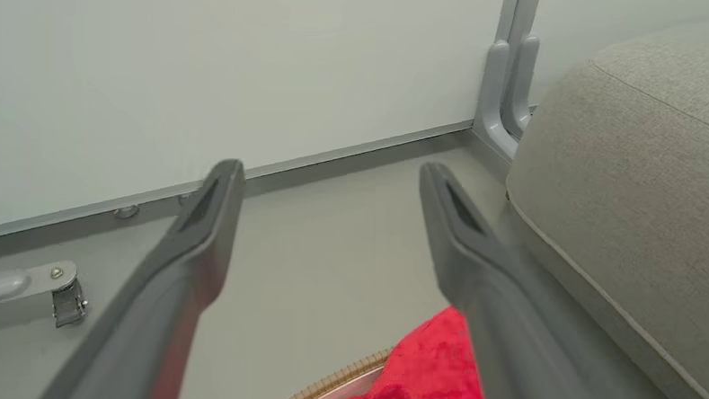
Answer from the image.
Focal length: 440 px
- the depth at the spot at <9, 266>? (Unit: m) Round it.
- approx. 0.64 meters
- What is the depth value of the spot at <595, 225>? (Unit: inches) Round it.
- approx. 20 inches
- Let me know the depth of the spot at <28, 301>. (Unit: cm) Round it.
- approx. 60 centimeters
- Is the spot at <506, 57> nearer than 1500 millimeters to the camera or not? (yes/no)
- yes
